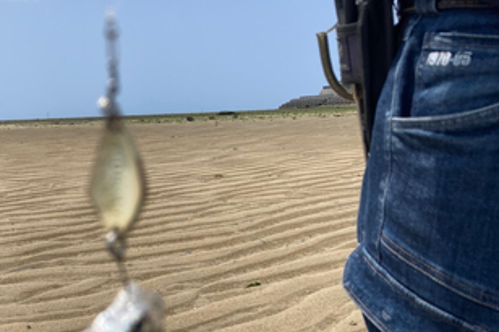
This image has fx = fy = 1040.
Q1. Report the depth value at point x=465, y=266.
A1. 79.0 cm

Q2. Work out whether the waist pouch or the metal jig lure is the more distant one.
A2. The waist pouch

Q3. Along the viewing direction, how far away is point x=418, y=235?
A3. 81.5 cm

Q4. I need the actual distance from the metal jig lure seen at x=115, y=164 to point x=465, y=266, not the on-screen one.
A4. 51.9 cm

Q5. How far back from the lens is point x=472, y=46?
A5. 75.3 cm

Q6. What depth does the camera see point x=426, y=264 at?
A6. 81.2 cm

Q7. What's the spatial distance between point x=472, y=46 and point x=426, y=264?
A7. 16.9 cm

